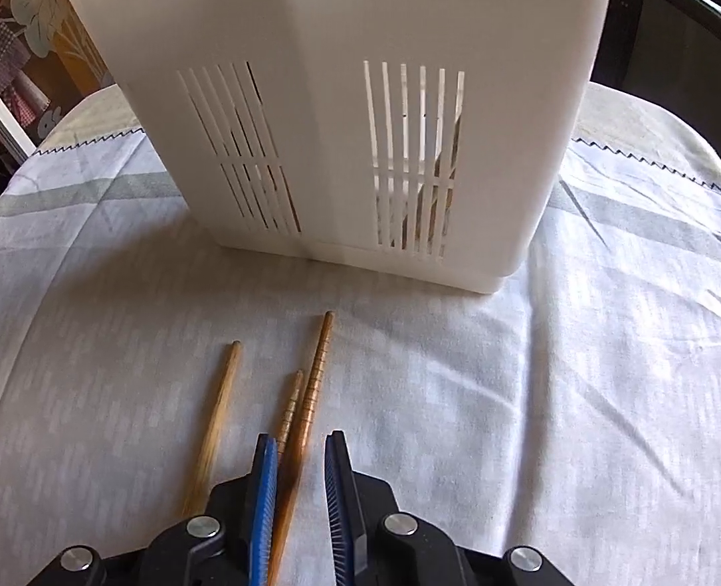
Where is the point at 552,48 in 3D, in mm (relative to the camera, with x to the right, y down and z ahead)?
(43, -53, 69)

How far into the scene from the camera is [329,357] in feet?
0.49

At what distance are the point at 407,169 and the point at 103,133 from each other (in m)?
0.27

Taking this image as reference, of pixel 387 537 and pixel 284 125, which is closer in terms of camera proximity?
pixel 387 537

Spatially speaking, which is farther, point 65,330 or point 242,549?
point 65,330

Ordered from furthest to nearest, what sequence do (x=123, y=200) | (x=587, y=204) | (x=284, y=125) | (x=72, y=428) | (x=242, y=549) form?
(x=123, y=200) > (x=587, y=204) > (x=72, y=428) > (x=284, y=125) > (x=242, y=549)

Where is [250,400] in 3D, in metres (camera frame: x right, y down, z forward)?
(-0.040, 0.039, 0.142)

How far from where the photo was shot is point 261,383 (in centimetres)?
14.5

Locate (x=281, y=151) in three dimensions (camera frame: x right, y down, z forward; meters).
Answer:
(-0.023, -0.044, 0.120)

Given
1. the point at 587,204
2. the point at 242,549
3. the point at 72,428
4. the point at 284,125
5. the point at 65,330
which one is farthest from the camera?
the point at 587,204

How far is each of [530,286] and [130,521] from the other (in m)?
0.18

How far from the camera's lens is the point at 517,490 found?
12.0 cm

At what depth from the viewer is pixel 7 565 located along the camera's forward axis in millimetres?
99

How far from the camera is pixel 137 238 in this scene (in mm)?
192

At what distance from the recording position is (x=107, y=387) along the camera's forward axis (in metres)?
0.15

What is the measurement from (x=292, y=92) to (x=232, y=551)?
4.33 inches

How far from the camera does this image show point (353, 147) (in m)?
0.11

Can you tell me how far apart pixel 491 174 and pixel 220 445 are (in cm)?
12.5

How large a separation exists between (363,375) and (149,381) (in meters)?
0.09

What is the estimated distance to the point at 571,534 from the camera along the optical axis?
0.361 feet

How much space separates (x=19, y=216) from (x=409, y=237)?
280mm

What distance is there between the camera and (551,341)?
0.15 metres

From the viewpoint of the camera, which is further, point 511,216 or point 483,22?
point 511,216
